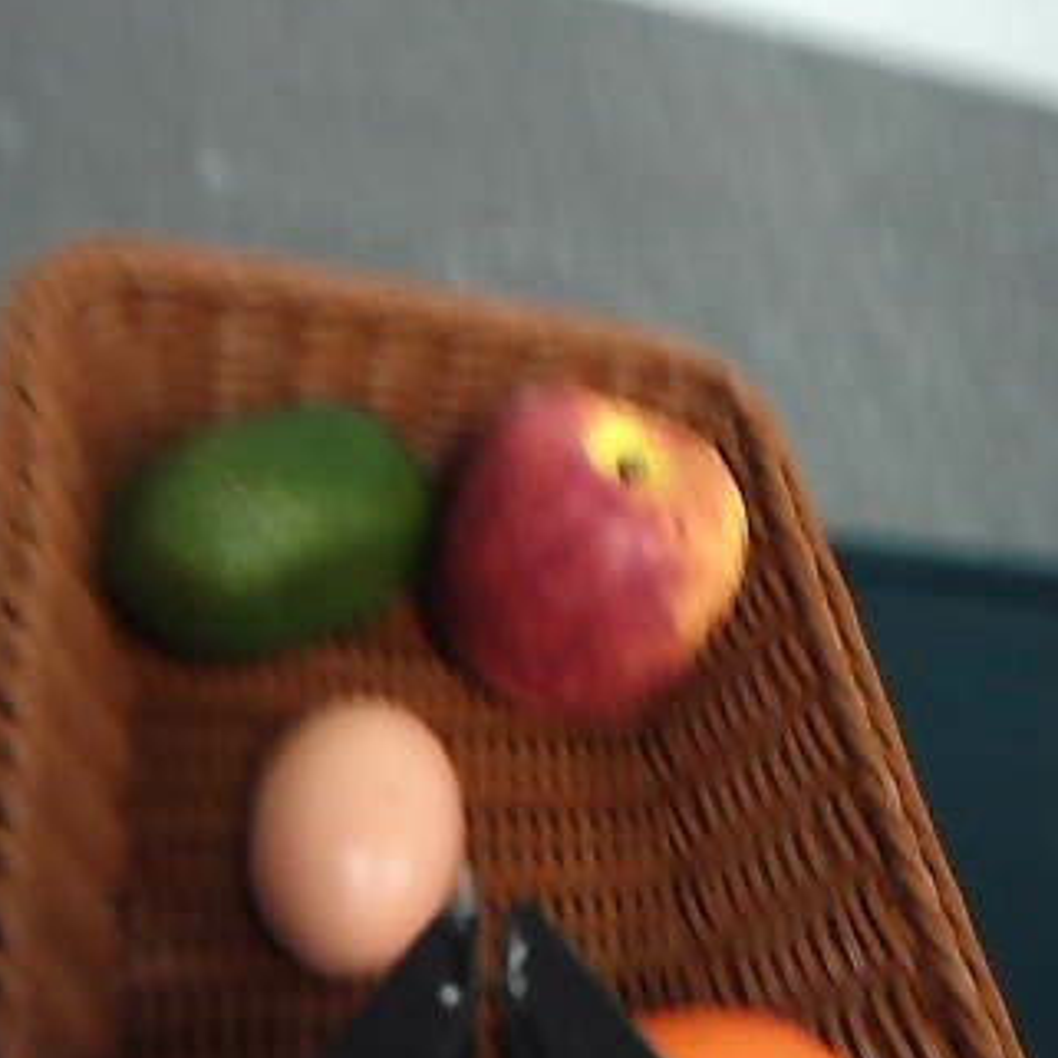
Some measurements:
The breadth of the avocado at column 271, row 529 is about 2.0 in.
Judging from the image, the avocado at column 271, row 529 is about 2.9 in long.
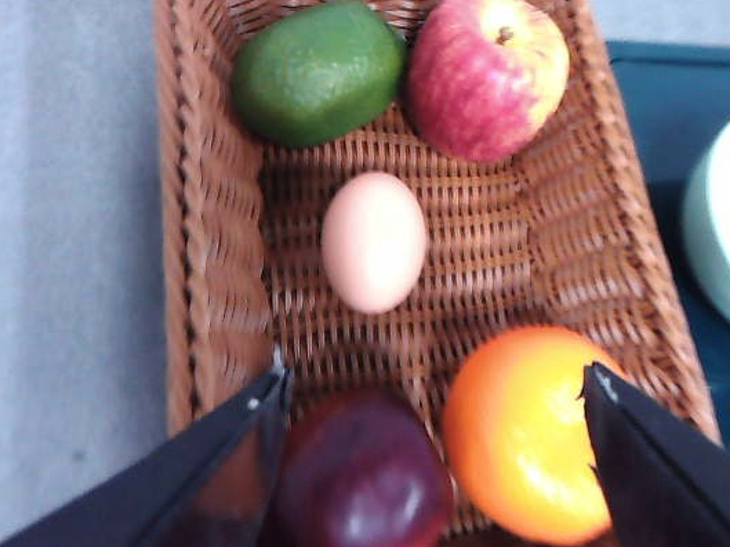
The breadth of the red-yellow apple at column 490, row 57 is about 2.7 in.
